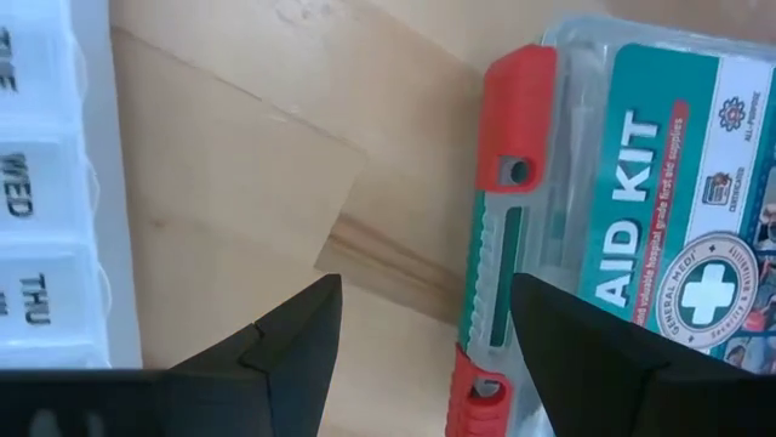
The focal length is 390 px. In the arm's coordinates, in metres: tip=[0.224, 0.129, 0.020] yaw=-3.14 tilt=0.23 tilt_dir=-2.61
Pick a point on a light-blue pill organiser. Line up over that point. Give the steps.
Light-blue pill organiser: pixel (36, 194)
Going straight down, the gripper lands at: (397, 246)
Offset right in the picture: about -0.093 m
Offset up in the picture: about 0.028 m
Picture right, in the arm's axes = (cos(yaw), sin(yaw)) = (cos(-3.14), sin(-3.14)) = (-1.000, -0.002)
Picture up, in the arm's axes = (-sin(yaw), cos(yaw)) = (0.002, -1.000)
Move = offset right * picture right + offset up * picture up = -0.093 * (-1.000, -0.002) + 0.028 * (0.002, -1.000) = (0.093, -0.028) m
New position = tip + move = (0.224, 0.129) + (0.093, -0.028) = (0.317, 0.101) m
Length of the move = sqrt(0.093^2 + (-0.028)^2) = 0.097 m
Already lined up (within 0.02 m)? 0.097 >= 0.02, so no
